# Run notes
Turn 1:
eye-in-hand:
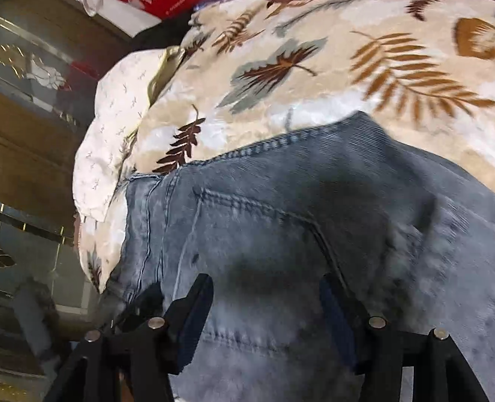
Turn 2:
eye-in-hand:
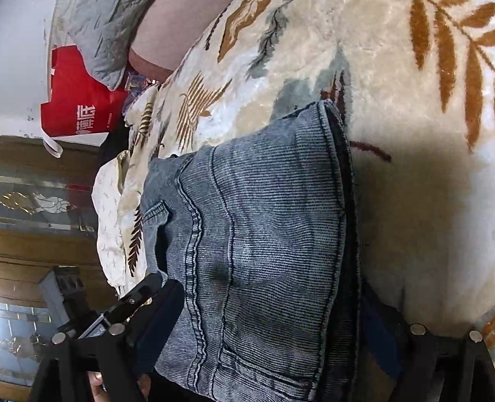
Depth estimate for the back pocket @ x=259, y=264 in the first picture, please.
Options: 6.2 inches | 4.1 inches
6.2 inches

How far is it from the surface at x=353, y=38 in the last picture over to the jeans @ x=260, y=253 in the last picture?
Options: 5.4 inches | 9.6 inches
5.4 inches

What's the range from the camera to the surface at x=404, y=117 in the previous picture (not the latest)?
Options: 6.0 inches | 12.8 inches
6.0 inches

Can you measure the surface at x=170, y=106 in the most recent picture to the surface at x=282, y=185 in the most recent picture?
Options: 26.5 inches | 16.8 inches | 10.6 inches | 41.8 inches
16.8 inches

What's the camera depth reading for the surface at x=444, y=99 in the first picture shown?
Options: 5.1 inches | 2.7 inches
5.1 inches

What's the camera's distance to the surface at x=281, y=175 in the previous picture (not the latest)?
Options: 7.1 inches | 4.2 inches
7.1 inches

